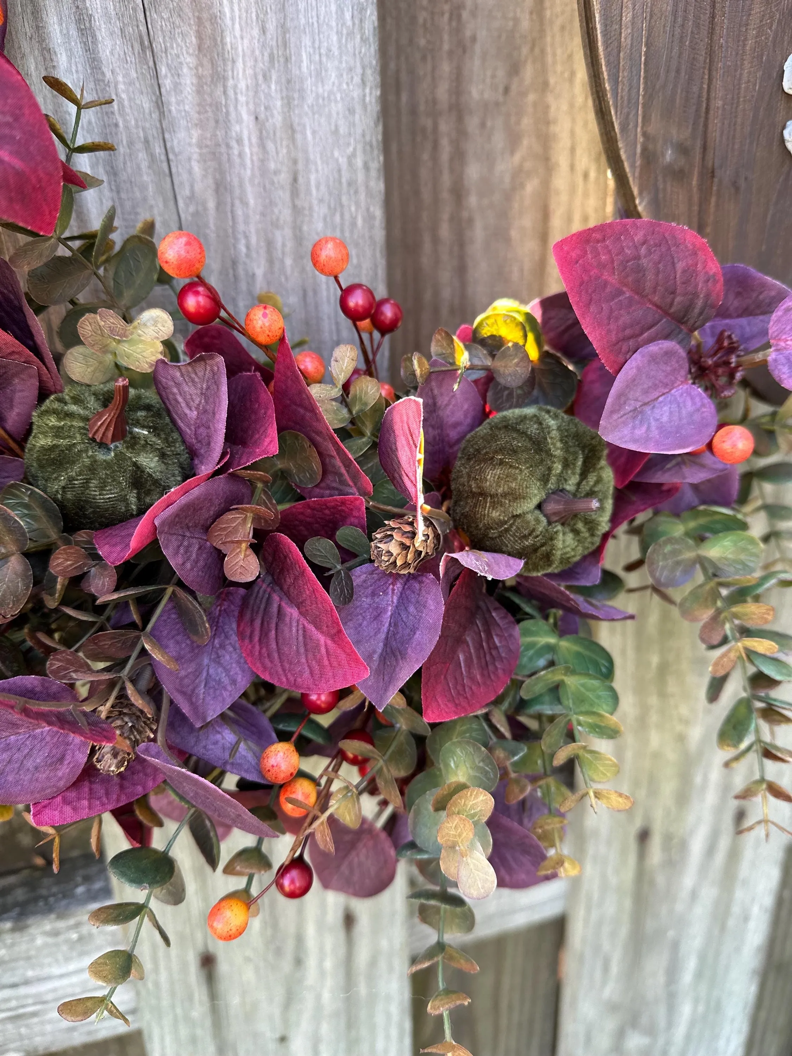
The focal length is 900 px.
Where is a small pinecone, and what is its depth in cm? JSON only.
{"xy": [127, 731], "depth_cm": 40.3}
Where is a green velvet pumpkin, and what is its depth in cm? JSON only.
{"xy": [527, 481], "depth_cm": 41.7}
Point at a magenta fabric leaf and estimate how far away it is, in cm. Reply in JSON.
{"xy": [639, 285], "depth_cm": 41.8}
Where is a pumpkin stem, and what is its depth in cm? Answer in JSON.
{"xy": [111, 417], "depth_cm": 36.9}
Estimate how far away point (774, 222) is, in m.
0.515
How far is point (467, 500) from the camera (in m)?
0.428
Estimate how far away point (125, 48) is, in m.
0.481
